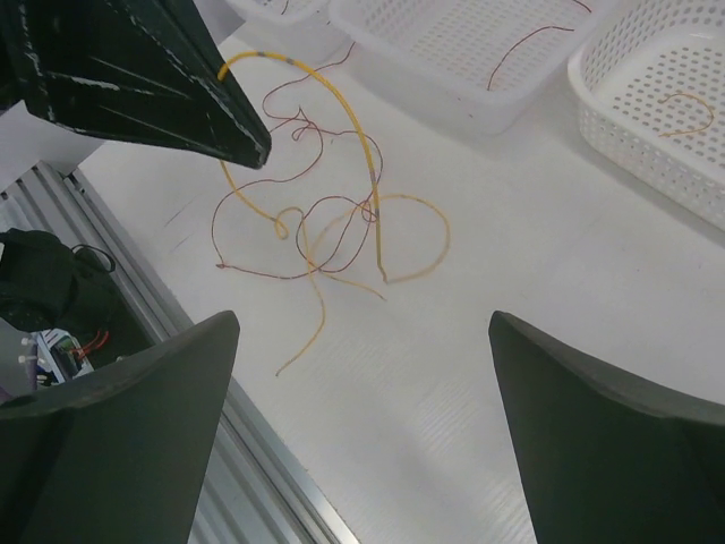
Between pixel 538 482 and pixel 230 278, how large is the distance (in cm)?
46.1

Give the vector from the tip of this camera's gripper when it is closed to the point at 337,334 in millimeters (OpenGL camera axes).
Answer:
(-33, -50, -314)

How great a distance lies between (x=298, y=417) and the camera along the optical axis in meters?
0.44

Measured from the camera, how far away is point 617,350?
39.8 cm

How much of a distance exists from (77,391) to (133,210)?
1.927ft

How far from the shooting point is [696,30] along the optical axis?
1.628ft

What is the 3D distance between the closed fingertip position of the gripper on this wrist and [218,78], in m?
0.11

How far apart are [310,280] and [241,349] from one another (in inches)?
4.23

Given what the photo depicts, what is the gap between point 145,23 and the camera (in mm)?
149

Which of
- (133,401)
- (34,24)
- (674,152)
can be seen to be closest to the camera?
(133,401)

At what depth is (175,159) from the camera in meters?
0.61

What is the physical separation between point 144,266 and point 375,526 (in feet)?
1.34

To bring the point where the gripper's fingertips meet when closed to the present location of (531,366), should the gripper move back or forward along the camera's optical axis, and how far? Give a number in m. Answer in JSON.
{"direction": "back", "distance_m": 0.036}

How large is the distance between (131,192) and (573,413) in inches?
25.61

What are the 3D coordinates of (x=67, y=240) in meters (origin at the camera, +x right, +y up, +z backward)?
(-0.419, 0.041, -0.597)

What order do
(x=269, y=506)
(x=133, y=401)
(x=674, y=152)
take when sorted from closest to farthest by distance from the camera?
(x=133, y=401) → (x=674, y=152) → (x=269, y=506)

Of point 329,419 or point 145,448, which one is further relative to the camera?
point 329,419

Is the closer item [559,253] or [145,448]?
[145,448]

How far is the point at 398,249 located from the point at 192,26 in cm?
35.3

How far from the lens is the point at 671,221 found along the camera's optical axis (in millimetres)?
434

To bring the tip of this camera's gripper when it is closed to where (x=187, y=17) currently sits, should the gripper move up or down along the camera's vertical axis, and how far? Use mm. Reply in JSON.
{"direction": "up", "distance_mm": 105}

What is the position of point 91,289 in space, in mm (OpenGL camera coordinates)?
(-310, -21, -480)

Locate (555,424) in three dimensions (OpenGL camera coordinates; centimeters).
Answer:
(4.2, -3.5, -9.9)

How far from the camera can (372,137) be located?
556 mm

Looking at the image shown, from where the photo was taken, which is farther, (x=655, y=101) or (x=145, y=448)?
(x=655, y=101)

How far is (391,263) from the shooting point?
48.2cm

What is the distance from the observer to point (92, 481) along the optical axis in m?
0.07
